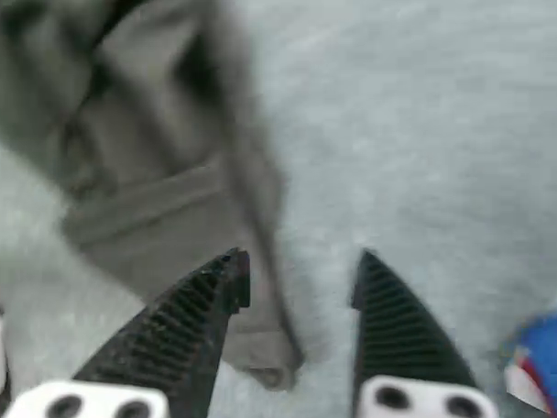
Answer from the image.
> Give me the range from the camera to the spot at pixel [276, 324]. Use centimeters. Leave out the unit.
26.6
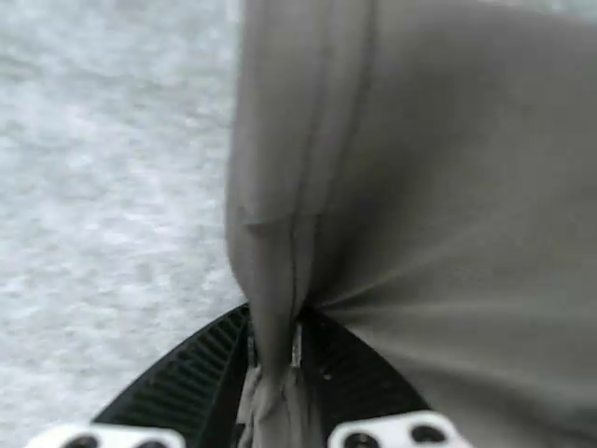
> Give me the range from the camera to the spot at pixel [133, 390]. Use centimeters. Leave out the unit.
8.5
